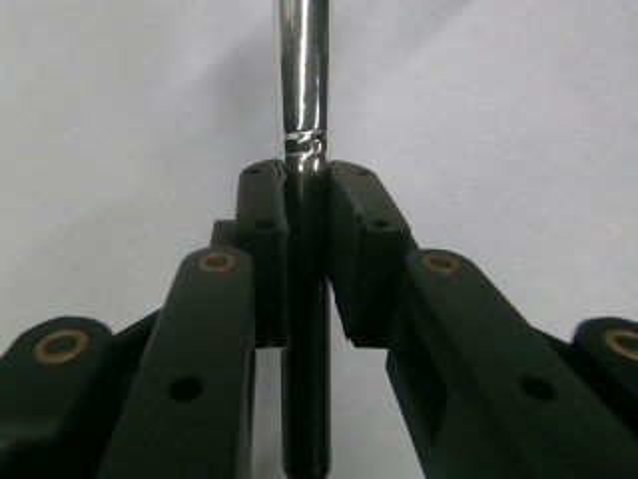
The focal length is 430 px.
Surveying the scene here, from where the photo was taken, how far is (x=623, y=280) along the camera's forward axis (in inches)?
6.45

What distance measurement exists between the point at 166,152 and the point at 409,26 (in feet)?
0.323

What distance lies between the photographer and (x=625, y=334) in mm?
71

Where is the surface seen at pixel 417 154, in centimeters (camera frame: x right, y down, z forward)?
(3.4, -2.9, 15.3)

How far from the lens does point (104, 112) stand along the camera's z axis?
5.19 inches

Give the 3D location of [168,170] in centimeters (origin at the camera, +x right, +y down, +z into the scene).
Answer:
(-4.8, -2.2, 13.4)

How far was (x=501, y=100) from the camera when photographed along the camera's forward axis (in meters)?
0.164

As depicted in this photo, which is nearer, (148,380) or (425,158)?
(148,380)

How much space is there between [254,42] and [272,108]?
0.024 m

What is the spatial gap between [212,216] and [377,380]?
74 mm

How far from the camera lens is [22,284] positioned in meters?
0.120

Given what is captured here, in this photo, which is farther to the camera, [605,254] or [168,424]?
[605,254]

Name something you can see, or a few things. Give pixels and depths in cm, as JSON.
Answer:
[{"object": "brush", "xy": [304, 90], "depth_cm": 10.7}]

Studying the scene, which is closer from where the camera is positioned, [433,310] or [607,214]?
[433,310]

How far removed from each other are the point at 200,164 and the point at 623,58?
167 mm

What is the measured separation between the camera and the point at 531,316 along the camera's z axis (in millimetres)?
154

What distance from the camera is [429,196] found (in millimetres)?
152

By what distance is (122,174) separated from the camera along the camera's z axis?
130 mm
